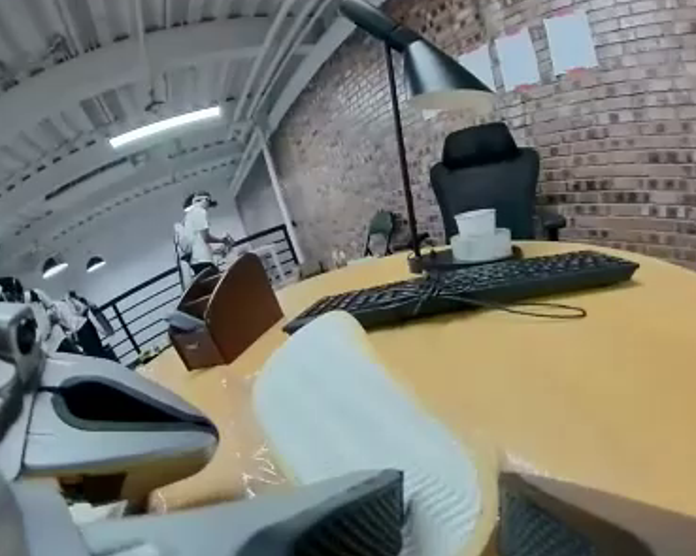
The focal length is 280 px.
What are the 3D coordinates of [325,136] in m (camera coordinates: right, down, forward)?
(-0.303, -1.534, 3.151)

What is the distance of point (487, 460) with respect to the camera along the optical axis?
120 millimetres

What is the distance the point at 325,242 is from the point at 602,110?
3580 millimetres

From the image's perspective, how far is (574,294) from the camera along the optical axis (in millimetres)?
252

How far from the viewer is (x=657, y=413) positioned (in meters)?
0.086

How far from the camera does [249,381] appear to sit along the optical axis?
32.8 centimetres

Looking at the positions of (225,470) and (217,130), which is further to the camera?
(217,130)

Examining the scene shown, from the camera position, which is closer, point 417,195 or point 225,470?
point 225,470

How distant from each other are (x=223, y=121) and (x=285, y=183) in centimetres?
132.8

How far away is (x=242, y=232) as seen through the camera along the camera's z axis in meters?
5.396

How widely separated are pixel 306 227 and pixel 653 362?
4.648 meters

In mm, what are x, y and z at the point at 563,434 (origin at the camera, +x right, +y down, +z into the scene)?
(116, 87, 111)

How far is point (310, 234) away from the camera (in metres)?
4.612

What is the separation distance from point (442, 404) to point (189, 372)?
417mm

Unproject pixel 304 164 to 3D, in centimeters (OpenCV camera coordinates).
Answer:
(-60.7, -147.6, 387.2)

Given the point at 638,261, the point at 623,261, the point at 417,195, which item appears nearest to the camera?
the point at 623,261

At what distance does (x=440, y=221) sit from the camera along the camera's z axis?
2077 mm

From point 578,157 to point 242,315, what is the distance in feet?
4.978

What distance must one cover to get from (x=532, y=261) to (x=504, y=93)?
150.0 centimetres

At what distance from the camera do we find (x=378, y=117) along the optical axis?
2297mm

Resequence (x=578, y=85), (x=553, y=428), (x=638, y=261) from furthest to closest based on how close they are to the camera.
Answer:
(x=578, y=85) → (x=638, y=261) → (x=553, y=428)

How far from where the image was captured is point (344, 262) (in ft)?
12.749

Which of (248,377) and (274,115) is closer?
(248,377)
